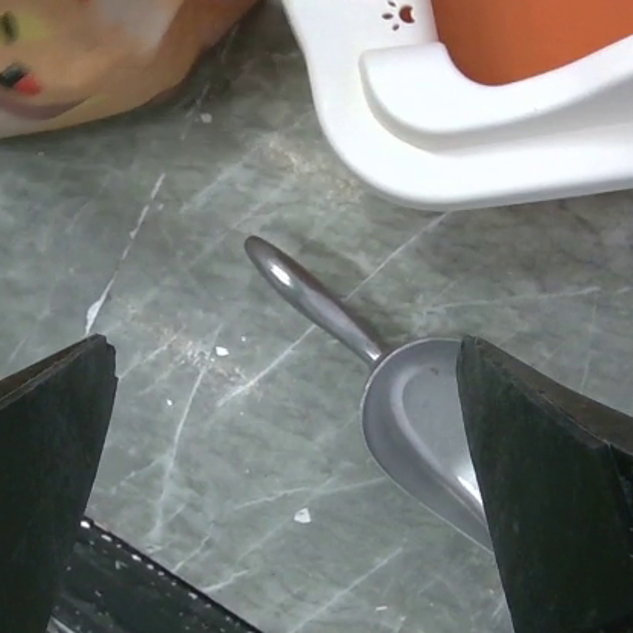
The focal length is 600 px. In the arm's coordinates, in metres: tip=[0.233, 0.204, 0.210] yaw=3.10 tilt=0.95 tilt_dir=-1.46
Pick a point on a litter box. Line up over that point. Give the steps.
Litter box: pixel (572, 37)
Where the gripper would land: (365, 328)
Offset right in the image ≈ 0.110 m
Offset up in the image ≈ 0.160 m
Image right, in the arm's axes = (cos(yaw), sin(yaw)) = (cos(3.10), sin(3.10)) = (-0.999, 0.042)
Image up, in the arm's axes = (-sin(yaw), cos(yaw)) = (-0.042, -0.999)
Move = offset right × image right + offset up × image up = 0.110 × (-0.999, 0.042) + 0.160 × (-0.042, -0.999) = (-0.117, -0.155) m
New position = tip + move = (0.233, 0.204) + (-0.117, -0.155) = (0.116, 0.049) m
Length of the move = √((-0.117)² + (-0.155)²) = 0.194 m
Lined up already (within 0.02 m)? 0.194 ≥ 0.02, so no
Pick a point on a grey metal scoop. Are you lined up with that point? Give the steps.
Grey metal scoop: pixel (413, 429)
Where the gripper would land: (365, 328)
Offset right in the image ≈ 0.022 m
Offset up in the image ≈ -0.057 m
Image right, in the arm's axes = (cos(yaw), sin(yaw)) = (cos(3.10), sin(3.10)) = (-0.999, 0.042)
Image up, in the arm's axes = (-sin(yaw), cos(yaw)) = (-0.042, -0.999)
Move = offset right × image right + offset up × image up = 0.022 × (-0.999, 0.042) + (-0.057) × (-0.042, -0.999) = (-0.020, 0.058) m
New position = tip + move = (0.233, 0.204) + (-0.020, 0.058) = (0.213, 0.262) m
Length of the move = √((-0.020)² + 0.058²) = 0.061 m
Lined up (within 0.02 m)? 0.061 ≥ 0.02, so no
